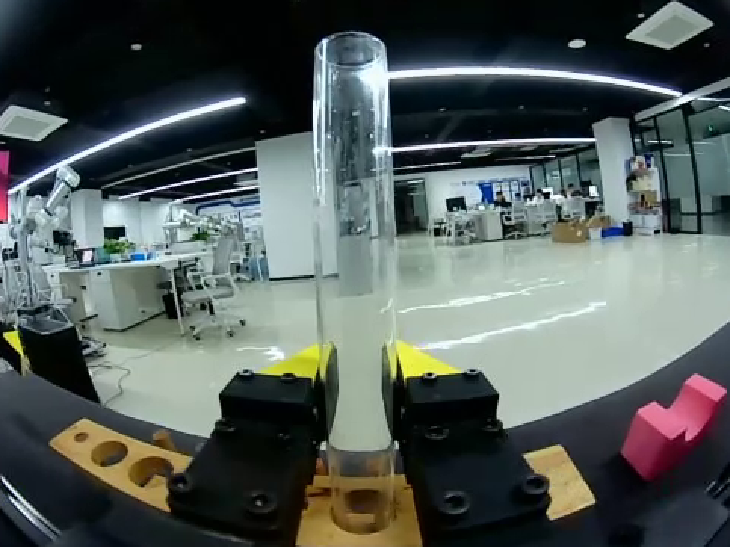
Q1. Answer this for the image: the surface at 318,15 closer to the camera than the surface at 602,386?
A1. No

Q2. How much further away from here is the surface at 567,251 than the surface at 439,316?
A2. About 1.55 m

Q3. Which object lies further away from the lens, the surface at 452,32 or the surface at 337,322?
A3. The surface at 452,32

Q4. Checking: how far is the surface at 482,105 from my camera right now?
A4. About 4.22 m

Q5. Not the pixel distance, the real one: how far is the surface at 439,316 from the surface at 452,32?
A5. About 2.84 m

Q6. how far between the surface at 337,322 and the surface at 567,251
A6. About 5.31 m

